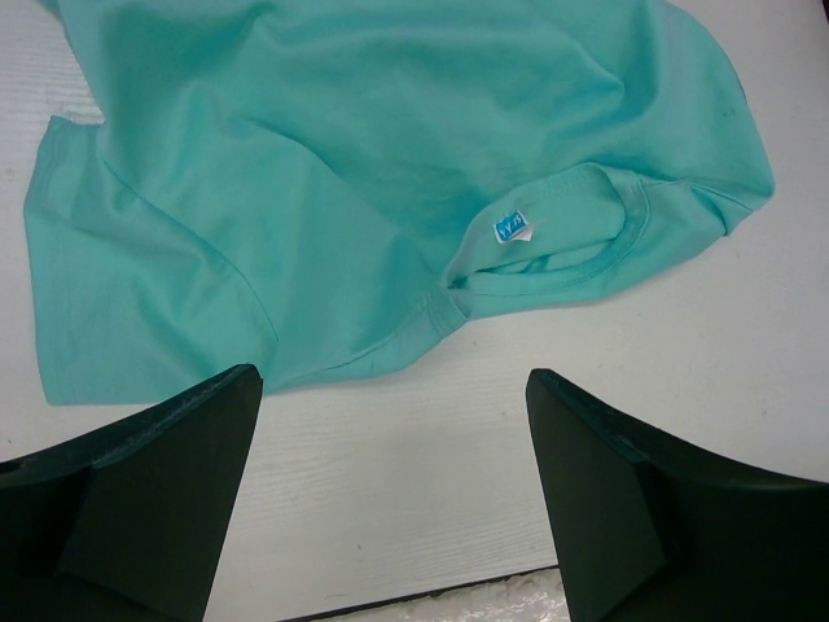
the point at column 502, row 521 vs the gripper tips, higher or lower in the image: Lower.
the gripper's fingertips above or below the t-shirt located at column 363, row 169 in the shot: Below.
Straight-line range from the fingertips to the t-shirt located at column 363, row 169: 190 mm.
